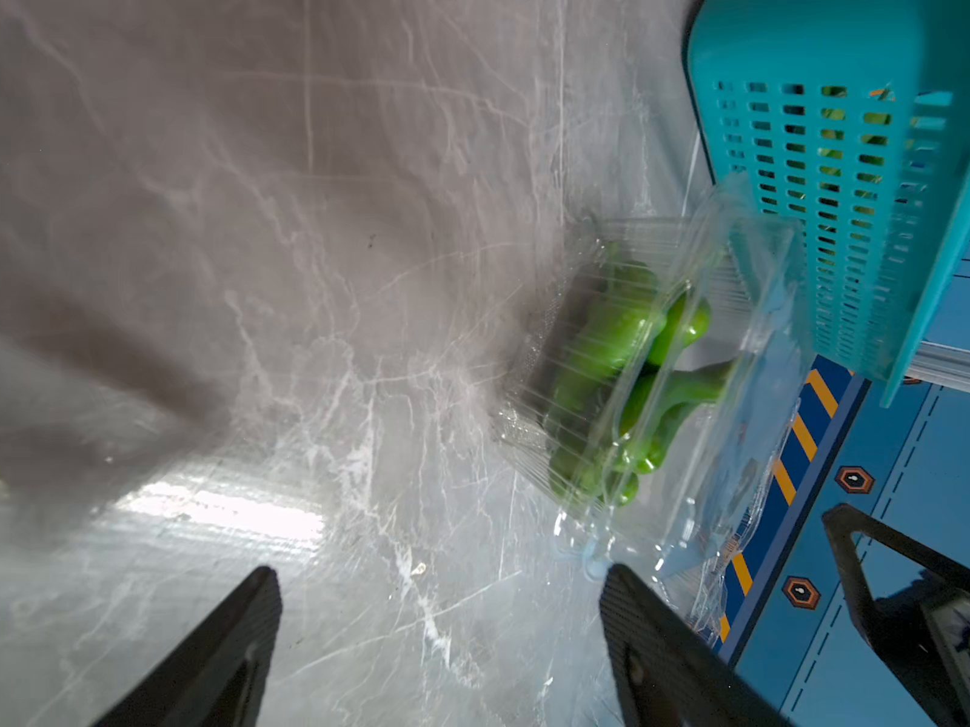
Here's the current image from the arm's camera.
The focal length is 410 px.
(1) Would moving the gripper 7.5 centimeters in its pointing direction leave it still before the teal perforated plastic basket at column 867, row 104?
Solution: Yes
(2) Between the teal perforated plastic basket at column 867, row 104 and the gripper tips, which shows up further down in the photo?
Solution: The gripper tips
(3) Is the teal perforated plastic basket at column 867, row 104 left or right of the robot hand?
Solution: Right
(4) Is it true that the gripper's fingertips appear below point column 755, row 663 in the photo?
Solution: No
